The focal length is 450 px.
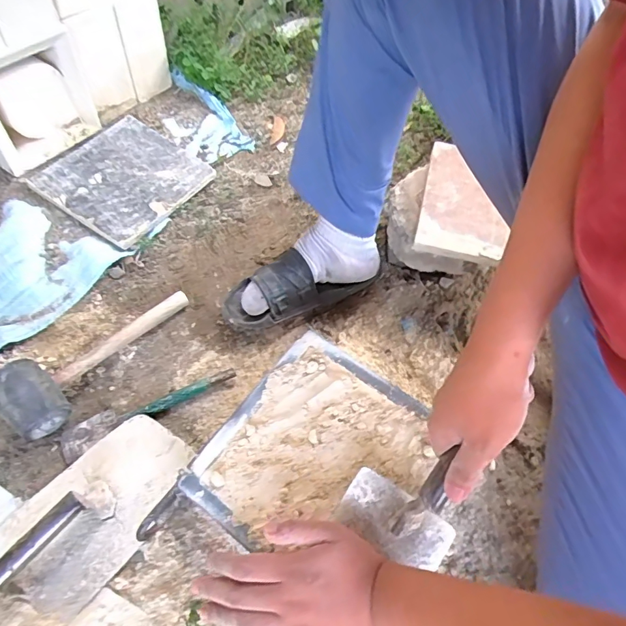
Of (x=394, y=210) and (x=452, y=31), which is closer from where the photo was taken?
(x=452, y=31)

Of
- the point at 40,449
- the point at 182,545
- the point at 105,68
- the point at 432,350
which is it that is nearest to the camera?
the point at 182,545

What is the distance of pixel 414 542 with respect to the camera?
0.442 m

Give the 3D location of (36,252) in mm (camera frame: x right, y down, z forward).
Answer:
(-457, -100, 742)

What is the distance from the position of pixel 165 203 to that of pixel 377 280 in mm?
410

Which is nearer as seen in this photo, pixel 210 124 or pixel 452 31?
pixel 452 31

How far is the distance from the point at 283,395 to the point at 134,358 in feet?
0.913

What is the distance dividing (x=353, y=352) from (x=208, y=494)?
1.021 feet

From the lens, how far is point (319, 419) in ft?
1.681

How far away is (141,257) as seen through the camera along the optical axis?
0.778 m

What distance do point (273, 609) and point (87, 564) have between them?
0.261m

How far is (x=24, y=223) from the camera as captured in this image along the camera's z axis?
2.494 ft

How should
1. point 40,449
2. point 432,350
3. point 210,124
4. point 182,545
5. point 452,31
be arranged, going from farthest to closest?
point 210,124, point 432,350, point 40,449, point 182,545, point 452,31

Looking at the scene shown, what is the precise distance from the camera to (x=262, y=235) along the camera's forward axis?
83.0 cm

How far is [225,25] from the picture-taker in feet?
3.547

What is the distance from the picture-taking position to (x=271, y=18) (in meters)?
1.242

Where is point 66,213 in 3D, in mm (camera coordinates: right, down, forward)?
(-432, -174, 787)

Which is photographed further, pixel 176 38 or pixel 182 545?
pixel 176 38

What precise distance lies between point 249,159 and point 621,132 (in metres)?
0.823

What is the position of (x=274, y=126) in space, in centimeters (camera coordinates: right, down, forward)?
(-8.7, -42.0, 101.0)

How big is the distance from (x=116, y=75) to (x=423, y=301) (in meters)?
0.726

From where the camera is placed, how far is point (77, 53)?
2.537ft

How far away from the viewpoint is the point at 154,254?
30.94 inches
